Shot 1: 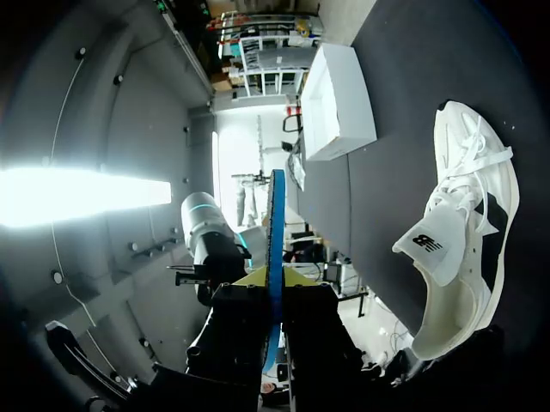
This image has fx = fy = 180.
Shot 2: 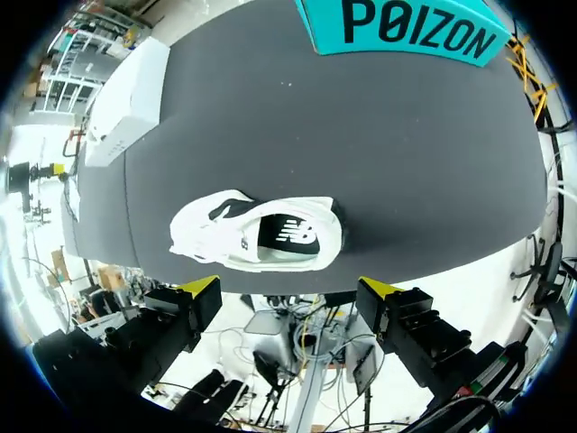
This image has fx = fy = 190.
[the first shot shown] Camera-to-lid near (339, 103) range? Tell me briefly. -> 1.1 ft, roughly.
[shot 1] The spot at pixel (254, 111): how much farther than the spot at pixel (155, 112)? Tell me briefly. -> The gap is 5.8 ft.
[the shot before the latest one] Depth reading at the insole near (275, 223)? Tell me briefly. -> It's about 0.3 ft away.
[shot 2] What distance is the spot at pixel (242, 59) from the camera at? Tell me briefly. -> Maybe 0.9 ft.
